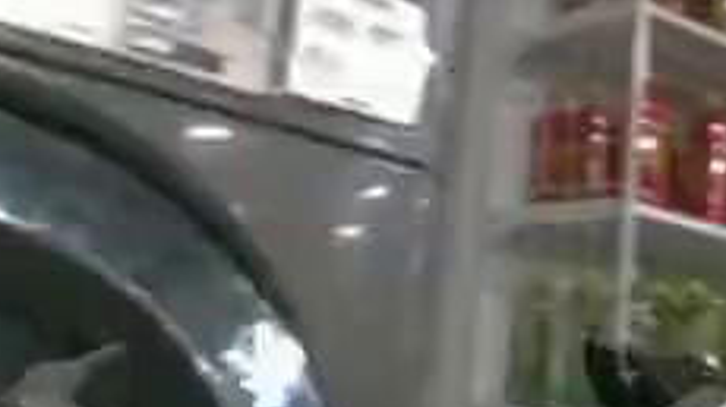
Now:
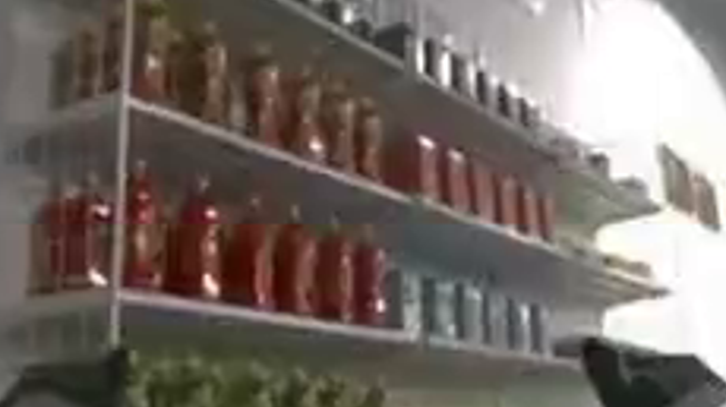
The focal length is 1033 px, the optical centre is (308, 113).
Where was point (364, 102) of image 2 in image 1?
out of view
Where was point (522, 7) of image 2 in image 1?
out of view
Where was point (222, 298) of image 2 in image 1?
out of view
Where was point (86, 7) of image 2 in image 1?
out of view
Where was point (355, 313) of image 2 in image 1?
out of view
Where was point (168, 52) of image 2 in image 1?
out of view
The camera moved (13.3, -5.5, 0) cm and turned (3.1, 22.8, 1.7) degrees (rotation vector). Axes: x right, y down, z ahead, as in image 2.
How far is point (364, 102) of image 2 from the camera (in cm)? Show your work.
Same point in image 1: out of view, so can't triangulate
Estimated depth ≈ 207.0 cm
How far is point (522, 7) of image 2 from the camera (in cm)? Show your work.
Same point in image 1: out of view, so can't triangulate
Estimated depth ≈ 325.3 cm
